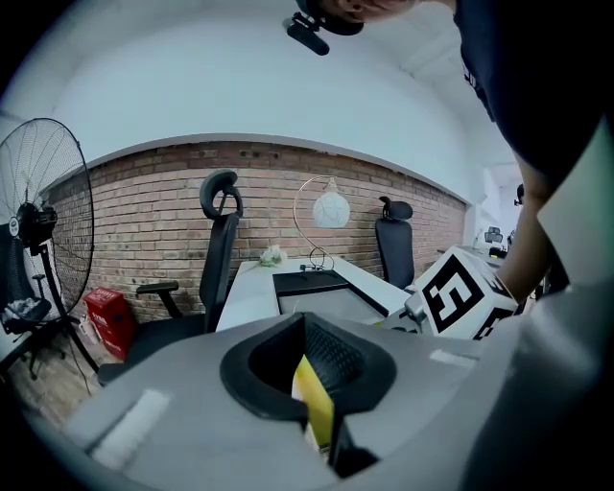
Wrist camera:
Question: Say which is nearer to the lens: the spot at pixel 277,254 or the spot at pixel 302,248.
Answer: the spot at pixel 277,254

Question: Give me the depth of the spot at pixel 247,291.
Answer: 0.470 m

Question: Which is closer to where the photo was taken from, the spot at pixel 342,116 or the spot at pixel 264,125?
Answer: the spot at pixel 264,125

Question: What's the distance from my viewpoint to the spot at pixel 216,154?
Answer: 0.693 m

Question: Give me the range from the camera to the spot at pixel 373,187.
Answer: 1.024 m

Question: Please estimate how far the spot at pixel 264,125 lies from the spot at pixel 302,248.
Answer: 0.754 m

Question: What is the direct line distance between the spot at pixel 277,254 and the spot at pixel 373,187?
Answer: 0.885 m

